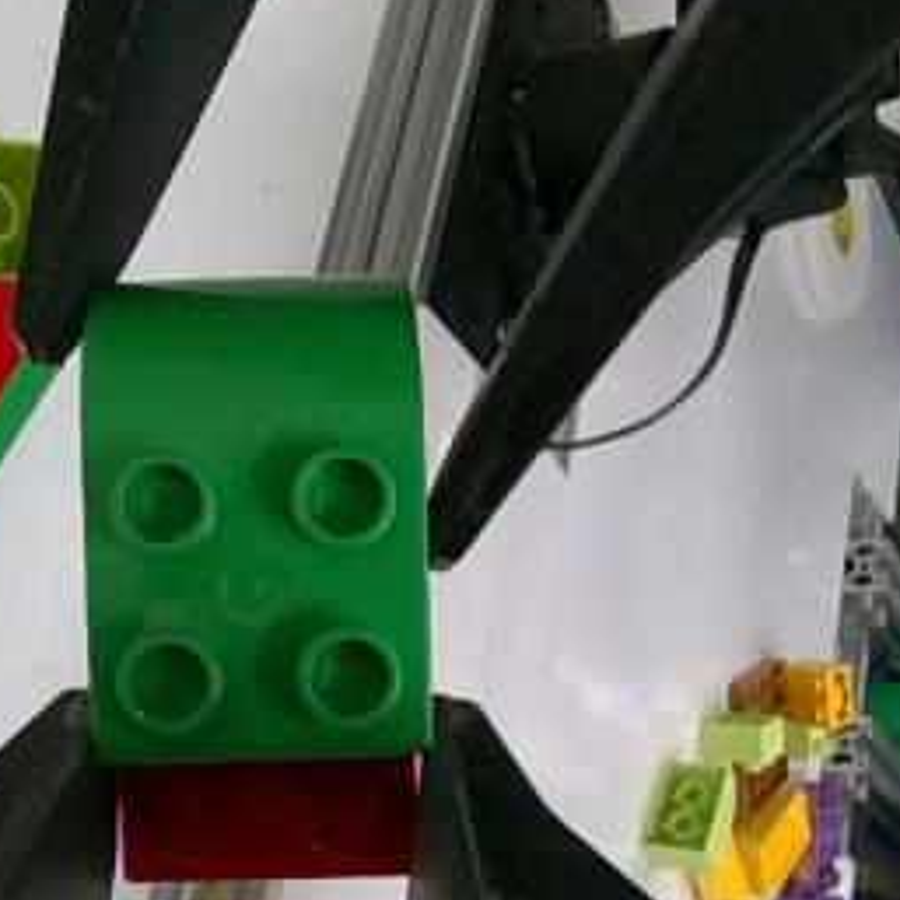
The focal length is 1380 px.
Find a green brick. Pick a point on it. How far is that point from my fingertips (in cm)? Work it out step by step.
Where the fingertips would meet: pixel (227, 737), depth ≈ 14.9 cm
Green brick: pixel (250, 411), depth ≈ 12.8 cm
Forward = object depth − fingertip depth = 12.8 − 14.9 = -2.1 cm
Right of the fingertips ≈ 0.3 cm
Down from the fingertips ≈ -3.3 cm
Distance = √(forward² + right² + down²) = √((-2.1)² + 0.3² + (-3.3)²) = 3.9 cm
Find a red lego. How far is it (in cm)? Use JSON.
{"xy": [320, 817], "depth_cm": 14.0}
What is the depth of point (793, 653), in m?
0.80
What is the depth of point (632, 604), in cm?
62.3
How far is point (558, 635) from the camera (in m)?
0.56
